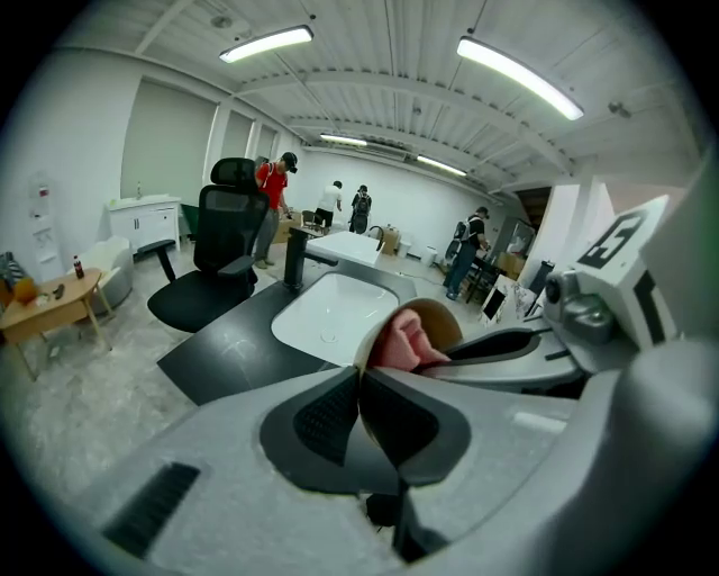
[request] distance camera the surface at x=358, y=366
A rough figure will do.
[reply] approximately 4 in
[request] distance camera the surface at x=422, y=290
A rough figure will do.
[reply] approximately 114 in
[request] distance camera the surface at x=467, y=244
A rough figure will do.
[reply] approximately 102 in
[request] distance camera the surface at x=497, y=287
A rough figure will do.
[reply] approximately 79 in
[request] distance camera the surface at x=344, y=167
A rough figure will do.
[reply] approximately 170 in
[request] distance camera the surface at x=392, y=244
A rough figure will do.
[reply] approximately 169 in
